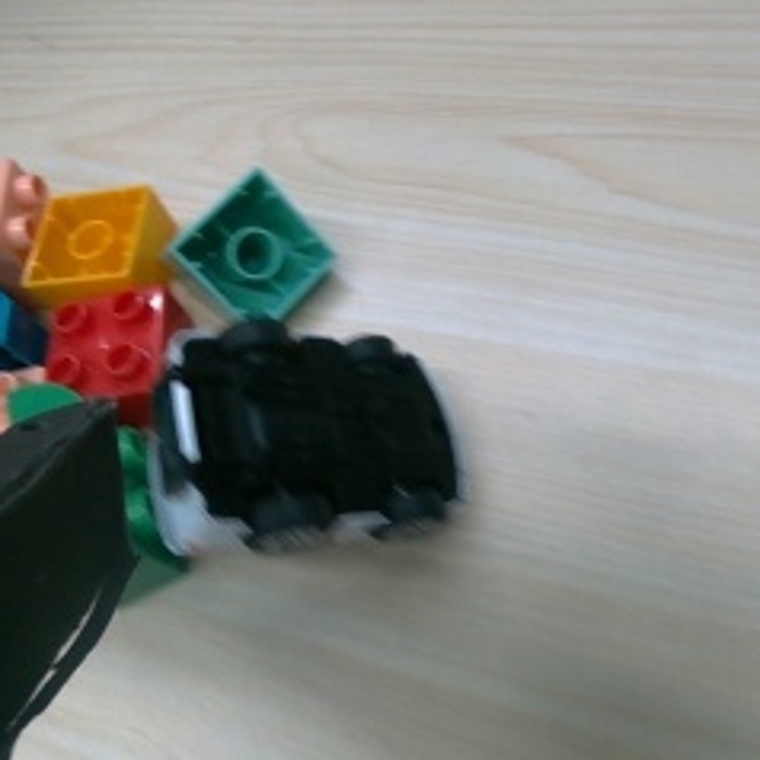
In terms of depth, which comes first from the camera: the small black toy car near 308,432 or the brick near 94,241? small black toy car
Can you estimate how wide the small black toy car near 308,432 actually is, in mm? 41
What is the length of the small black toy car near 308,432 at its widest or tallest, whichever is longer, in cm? 6.2
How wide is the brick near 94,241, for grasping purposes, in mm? 40
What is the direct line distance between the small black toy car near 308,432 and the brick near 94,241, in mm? 107
